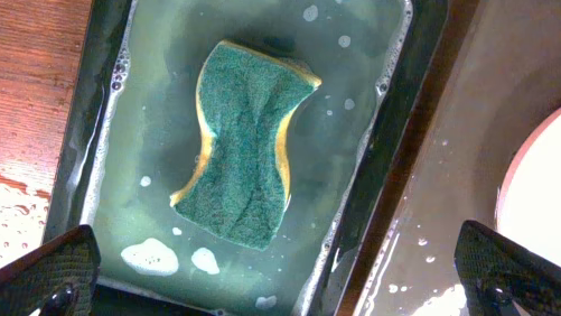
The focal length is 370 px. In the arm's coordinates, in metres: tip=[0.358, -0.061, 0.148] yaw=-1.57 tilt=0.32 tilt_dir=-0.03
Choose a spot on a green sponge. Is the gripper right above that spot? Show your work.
Green sponge: pixel (252, 86)
Going straight down, the gripper lands at: (275, 142)
Gap right in the image: about -0.015 m
Gap up in the image: about 0.033 m
Image right, in the arm's axes = (cos(yaw), sin(yaw)) = (cos(-1.57), sin(-1.57)) = (0.001, -1.000)
Image up, in the arm's axes = (-sin(yaw), cos(yaw)) = (1.000, 0.001)
Move = gap right * image right + gap up * image up = -0.015 * (0.001, -1.000) + 0.033 * (1.000, 0.001) = (0.033, 0.015) m
Target = tip + move = (0.358, -0.061) + (0.033, 0.015) = (0.391, -0.046) m
Length of the move = sqrt(0.033^2 + 0.015^2) = 0.036 m
Lined up (within 0.02 m)? 0.036 >= 0.02, so no
